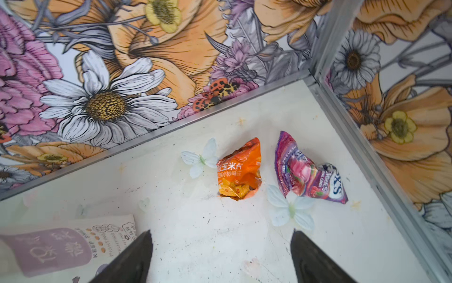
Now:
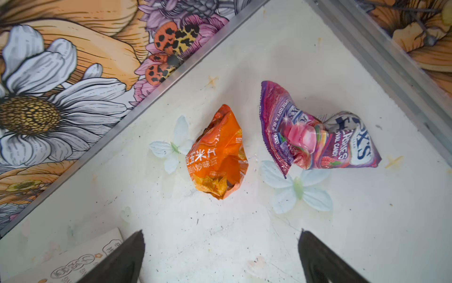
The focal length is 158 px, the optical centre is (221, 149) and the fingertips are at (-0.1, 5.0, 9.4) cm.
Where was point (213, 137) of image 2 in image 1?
[243, 156]
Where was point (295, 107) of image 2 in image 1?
[300, 151]
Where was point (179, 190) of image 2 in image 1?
[198, 193]
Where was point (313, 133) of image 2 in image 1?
[309, 168]
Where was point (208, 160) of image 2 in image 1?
[236, 171]
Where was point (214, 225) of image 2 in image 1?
[222, 226]
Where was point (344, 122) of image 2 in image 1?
[327, 168]
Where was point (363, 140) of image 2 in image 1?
[337, 182]
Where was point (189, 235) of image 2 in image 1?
[198, 231]
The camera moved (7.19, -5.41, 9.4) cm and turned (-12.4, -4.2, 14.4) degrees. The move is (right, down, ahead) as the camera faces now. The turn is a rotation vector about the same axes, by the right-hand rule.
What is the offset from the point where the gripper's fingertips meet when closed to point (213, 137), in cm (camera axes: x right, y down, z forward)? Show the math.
In image 1: (243, 156)
Lens distortion: small
With the camera's turn undone = (243, 156) rotated by (12.4, 4.2, -14.4) degrees = (252, 114)
Parallax in x = 252 - 213 = 39 px
Pixels from centre = 252 - 221 = 31 px
Depth = (focal length * move right - pixels from centre * move ahead) / parallax = (158 * 7.19 - 31 * 9.4) / 39 = (1136.02 - 291.4) / 39 = 844.62 / 39 = 21.7 cm
Right of the camera = (x - centre x) * depth / focal length = (213 - 221) * 21.7 / 158 = -1.1 cm
Down from the camera = (y - centre y) * depth / focal length = (137 - 149) * 21.7 / 158 = -1.6 cm
Offset = (right, down, depth) - fingertips = (-1.1, -1.6, 21.7) - (-0.1, 5.0, 9.4) = (-1.0, -6.6, 12.3) cm
Would closing now pinch that exact spot? no
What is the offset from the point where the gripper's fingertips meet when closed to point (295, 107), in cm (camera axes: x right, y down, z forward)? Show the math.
In image 1: (300, 151)
Lens distortion: small, but non-square pixels can throw off triangulation
Estimated depth: about 18.5 cm
Right of the camera: about 8.7 cm
Down from the camera: about -4.6 cm
Offset = (right, down, depth) - fingertips = (8.7, -4.6, 18.5) - (-0.1, 5.0, 9.4) = (8.8, -9.6, 9.1) cm
Would closing now pinch that exact spot? no
